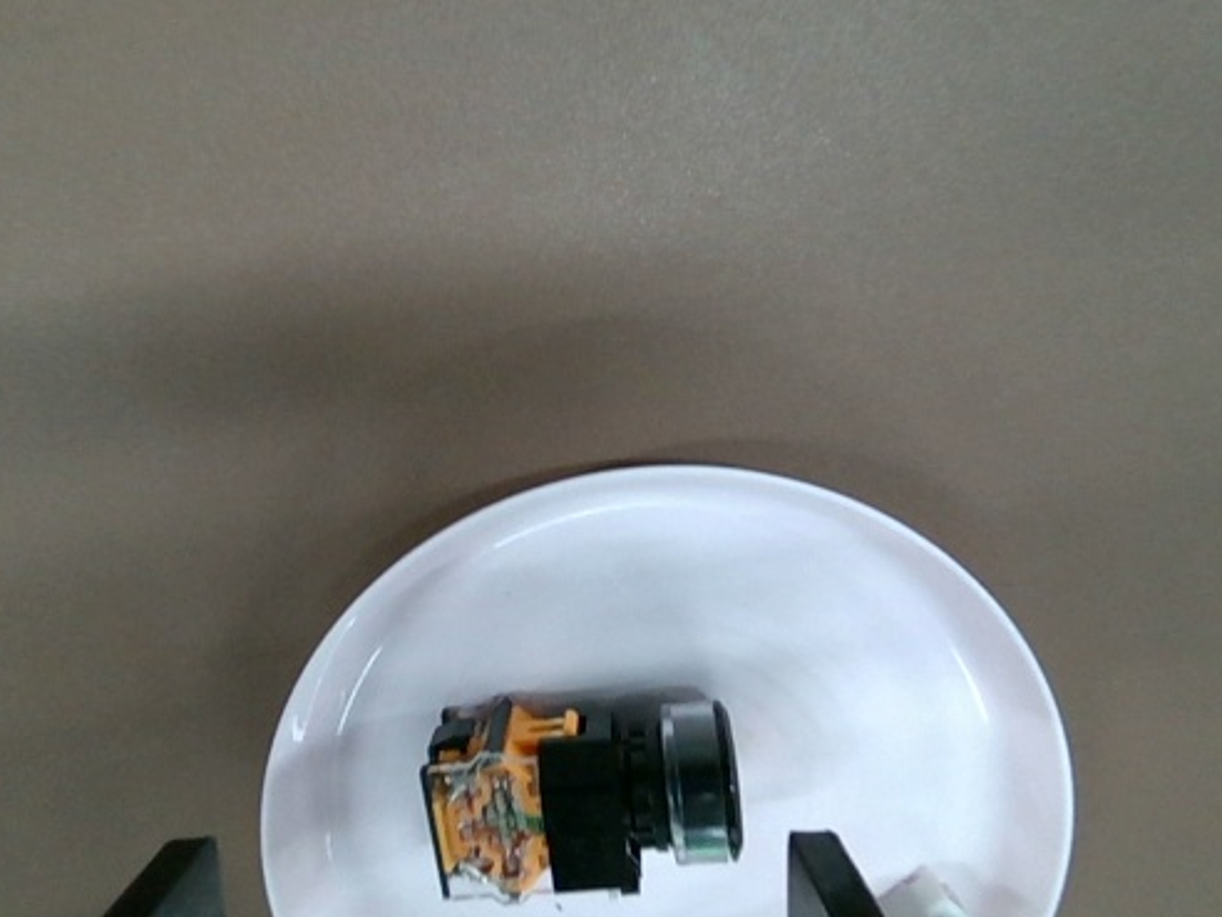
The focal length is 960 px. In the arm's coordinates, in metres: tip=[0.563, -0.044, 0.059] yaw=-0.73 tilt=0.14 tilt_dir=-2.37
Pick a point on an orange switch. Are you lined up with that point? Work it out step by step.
Orange switch: at (574, 803)
Spot straight below the gripper: (520, 687)
Gap right in the picture: about 0.013 m
Gap up in the picture: about -0.014 m
Picture right, in the arm's axes = (cos(yaw), sin(yaw)) = (cos(-0.73), sin(-0.73)) = (0.745, -0.667)
Picture up, in the arm's axes = (-sin(yaw), cos(yaw)) = (0.667, 0.745)
Move = gap right * picture right + gap up * picture up = 0.013 * (0.745, -0.667) + (-0.014) * (0.667, 0.745) = (0.000, -0.019) m
Target = tip + move = (0.563, -0.044) + (0.000, -0.019) = (0.563, -0.063) m
Length of the move = sqrt(0.000^2 + (-0.019)^2) = 0.019 m
Lined up (within 0.02 m)? 0.019 < 0.02, so yes
